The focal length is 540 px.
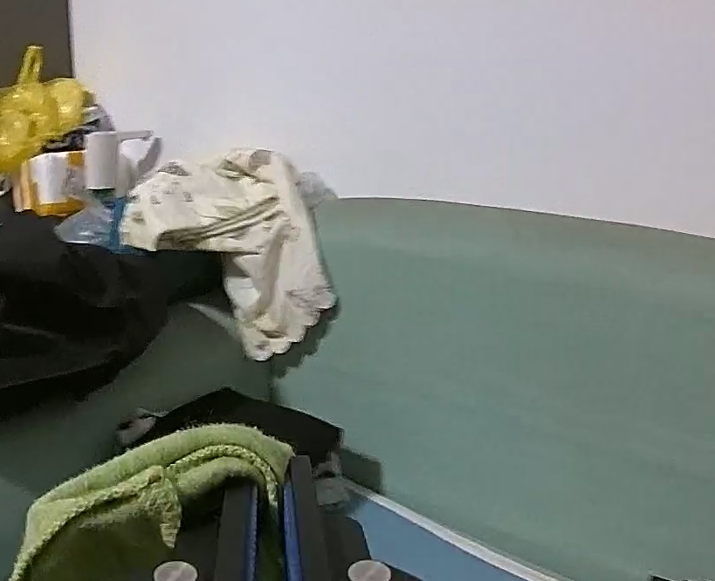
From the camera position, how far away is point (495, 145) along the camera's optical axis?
23.83 inches

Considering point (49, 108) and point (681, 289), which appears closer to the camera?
point (681, 289)

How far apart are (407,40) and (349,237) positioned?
264 millimetres

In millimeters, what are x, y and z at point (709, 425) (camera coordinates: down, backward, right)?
(127, -452, 368)

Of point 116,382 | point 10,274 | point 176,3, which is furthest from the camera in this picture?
point 176,3

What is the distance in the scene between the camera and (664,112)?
48.5 centimetres

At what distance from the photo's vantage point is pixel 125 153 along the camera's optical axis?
0.935 meters

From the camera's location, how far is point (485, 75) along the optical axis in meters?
0.587

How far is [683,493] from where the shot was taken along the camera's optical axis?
1.555ft

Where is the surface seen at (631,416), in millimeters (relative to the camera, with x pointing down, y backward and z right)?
(126, -506, 295)

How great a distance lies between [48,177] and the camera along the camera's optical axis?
0.897m

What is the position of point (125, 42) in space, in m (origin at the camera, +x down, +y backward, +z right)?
(-0.520, -0.944, -0.452)

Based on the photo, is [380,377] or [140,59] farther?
[140,59]

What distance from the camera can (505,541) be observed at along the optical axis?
604 mm

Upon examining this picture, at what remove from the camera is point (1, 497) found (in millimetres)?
484

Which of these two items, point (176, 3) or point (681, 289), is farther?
point (176, 3)

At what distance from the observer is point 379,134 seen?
692 mm

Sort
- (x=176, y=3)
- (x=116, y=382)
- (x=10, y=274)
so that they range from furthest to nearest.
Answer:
(x=176, y=3), (x=116, y=382), (x=10, y=274)

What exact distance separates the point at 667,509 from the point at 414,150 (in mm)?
524

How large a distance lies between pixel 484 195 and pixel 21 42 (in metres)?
1.085

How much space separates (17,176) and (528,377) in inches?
40.17

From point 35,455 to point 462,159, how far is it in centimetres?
61.9

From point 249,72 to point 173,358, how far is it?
45.7 centimetres
